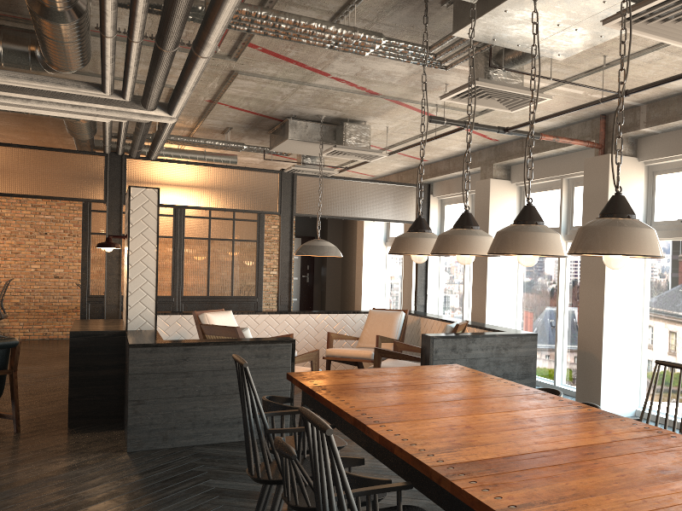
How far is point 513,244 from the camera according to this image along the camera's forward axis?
2943 mm

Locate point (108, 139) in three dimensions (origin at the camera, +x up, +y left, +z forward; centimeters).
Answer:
(122, 230, 899)

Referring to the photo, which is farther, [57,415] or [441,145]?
[441,145]

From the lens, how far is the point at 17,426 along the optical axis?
7114mm

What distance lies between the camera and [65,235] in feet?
48.4

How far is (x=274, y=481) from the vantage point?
362cm

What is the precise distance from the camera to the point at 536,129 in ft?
26.2

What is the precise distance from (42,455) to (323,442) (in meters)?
4.64

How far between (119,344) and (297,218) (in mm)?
11139

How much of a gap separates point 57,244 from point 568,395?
32.6 feet

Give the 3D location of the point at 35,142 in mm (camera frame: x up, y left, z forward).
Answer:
(1624, 4162, 12689)

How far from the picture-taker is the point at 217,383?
6390mm

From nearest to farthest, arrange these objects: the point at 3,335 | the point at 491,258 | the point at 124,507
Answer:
the point at 124,507 < the point at 491,258 < the point at 3,335

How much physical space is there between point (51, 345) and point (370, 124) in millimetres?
7505

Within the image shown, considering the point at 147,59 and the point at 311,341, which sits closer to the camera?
the point at 147,59

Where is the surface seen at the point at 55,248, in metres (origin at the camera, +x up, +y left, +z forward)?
(0.08, 4.57, 14.71)

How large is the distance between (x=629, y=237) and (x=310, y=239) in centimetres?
1615

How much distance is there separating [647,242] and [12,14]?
502cm

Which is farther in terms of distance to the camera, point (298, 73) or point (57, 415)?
point (57, 415)

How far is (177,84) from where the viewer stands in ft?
19.6

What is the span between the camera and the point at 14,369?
7153 millimetres

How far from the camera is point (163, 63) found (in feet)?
16.9

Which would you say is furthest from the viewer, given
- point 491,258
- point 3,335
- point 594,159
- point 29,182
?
point 3,335
